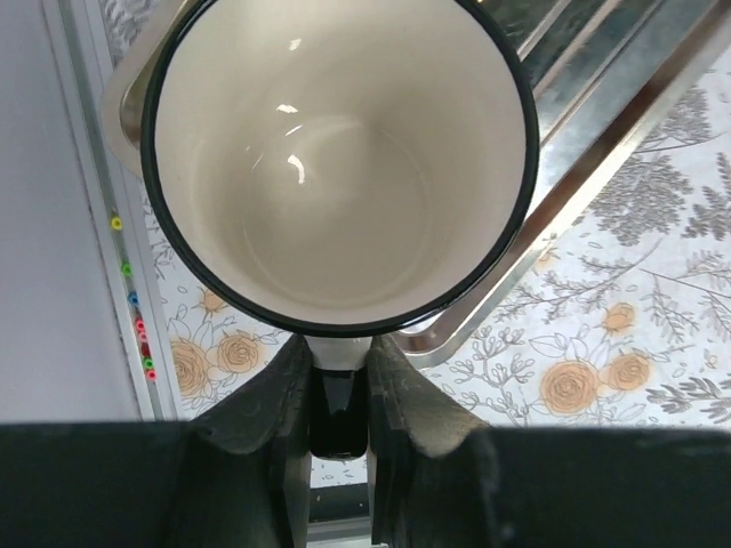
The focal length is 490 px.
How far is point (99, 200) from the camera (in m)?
0.312
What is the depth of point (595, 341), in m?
0.322
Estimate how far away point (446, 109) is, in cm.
13.3
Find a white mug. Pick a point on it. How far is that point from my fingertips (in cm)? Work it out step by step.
Where the fingertips would meet: pixel (346, 341), depth: about 14.9 cm
White mug: pixel (339, 147), depth: about 15.3 cm
Ahead = object depth - fingertip depth = 15.3 - 14.9 = 0.4 cm
Right of the fingertips: about -0.2 cm
Down from the fingertips: about -6.0 cm
Straight-line distance = sqrt(ahead^2 + right^2 + down^2) = sqrt(0.4^2 + (-0.2)^2 + (-6.0)^2) = 6.0 cm
